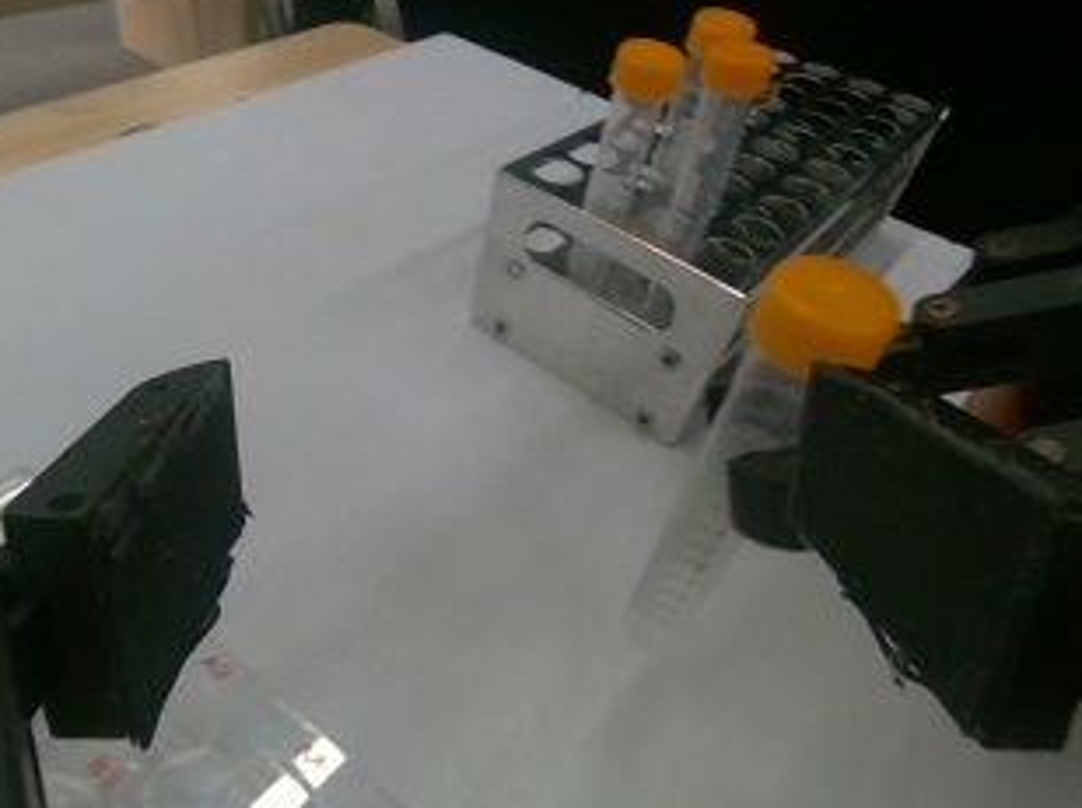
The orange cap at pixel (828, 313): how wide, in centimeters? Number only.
2.1

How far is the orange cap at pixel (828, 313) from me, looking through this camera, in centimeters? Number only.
12.0

